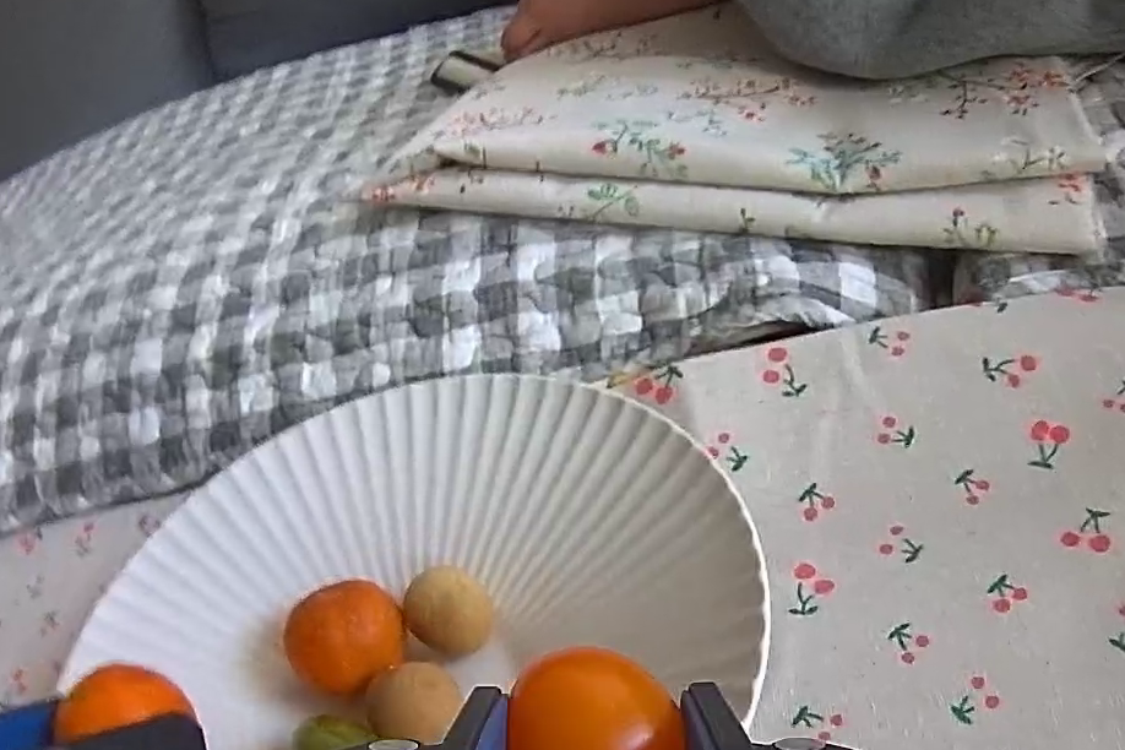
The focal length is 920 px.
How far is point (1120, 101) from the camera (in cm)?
32.4
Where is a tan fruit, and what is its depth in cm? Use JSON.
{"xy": [449, 610], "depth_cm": 26.0}
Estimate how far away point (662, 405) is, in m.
0.31
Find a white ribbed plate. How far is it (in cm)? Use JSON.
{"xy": [585, 510], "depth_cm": 27.2}
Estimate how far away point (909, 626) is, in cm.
24.0
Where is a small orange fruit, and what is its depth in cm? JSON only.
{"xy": [347, 632], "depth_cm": 25.5}
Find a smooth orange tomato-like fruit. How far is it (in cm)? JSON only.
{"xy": [592, 732], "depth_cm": 12.7}
